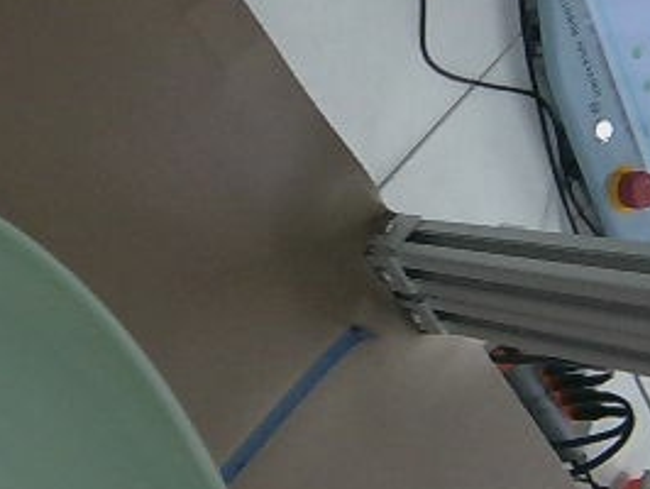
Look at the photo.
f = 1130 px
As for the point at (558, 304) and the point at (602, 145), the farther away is the point at (602, 145).
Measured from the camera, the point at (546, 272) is 56.9 centimeters away.
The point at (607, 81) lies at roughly 92.2 centimeters from the camera.
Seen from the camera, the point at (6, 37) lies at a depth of 52.4 centimeters.
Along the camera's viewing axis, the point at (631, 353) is 56.3 centimeters out.
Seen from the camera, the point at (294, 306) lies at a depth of 64.9 centimeters.
